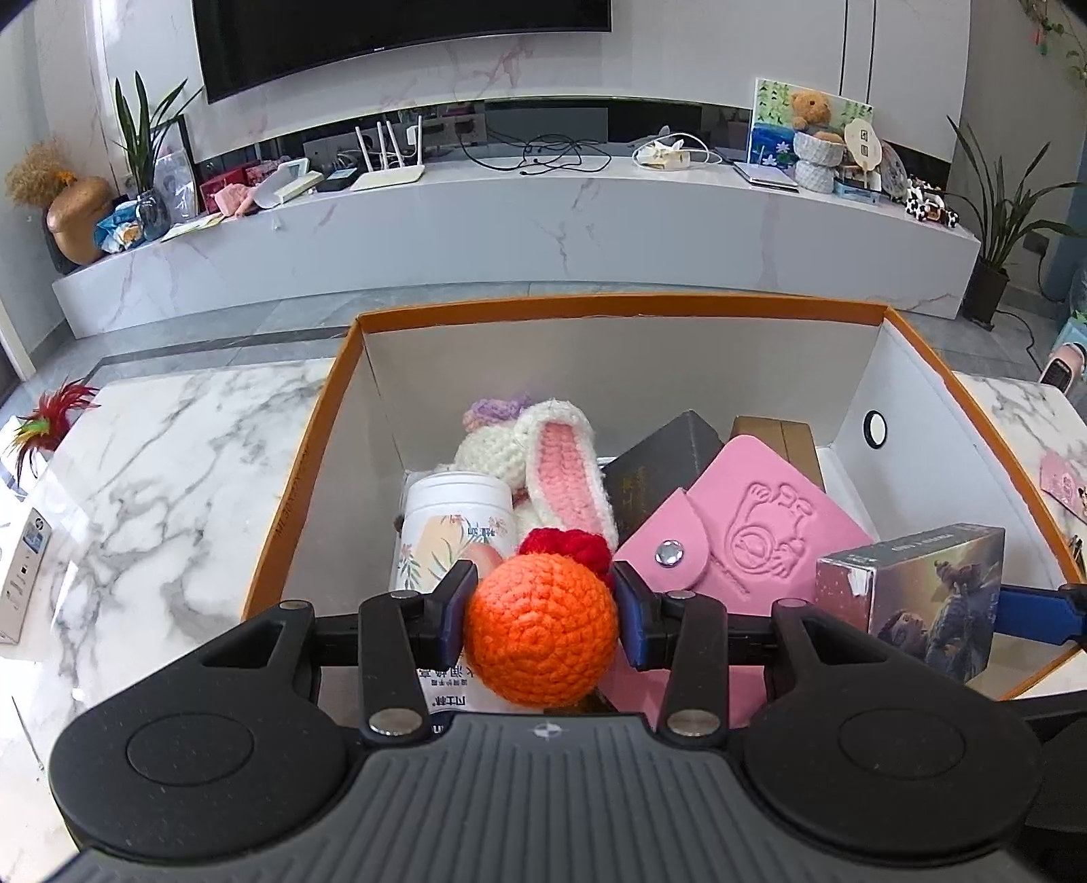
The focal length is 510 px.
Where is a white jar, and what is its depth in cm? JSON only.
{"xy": [456, 527], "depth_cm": 16.9}
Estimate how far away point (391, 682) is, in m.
0.070
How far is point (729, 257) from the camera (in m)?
1.205
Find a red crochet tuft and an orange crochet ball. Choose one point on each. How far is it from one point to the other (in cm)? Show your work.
Red crochet tuft: pixel (566, 547), depth: about 13.5 cm
Orange crochet ball: pixel (541, 629), depth: about 11.0 cm
Gap in the image plane: about 1.6 cm
Depth gap = 13.5 - 11.0 = 2.5 cm
Straight-line distance = sqrt(gap in the image plane^2 + depth gap^2) = sqrt(1.6^2 + 2.5^2) = 3.0 cm
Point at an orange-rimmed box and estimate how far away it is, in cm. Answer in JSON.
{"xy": [319, 435], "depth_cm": 18.0}
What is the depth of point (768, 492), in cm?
15.7
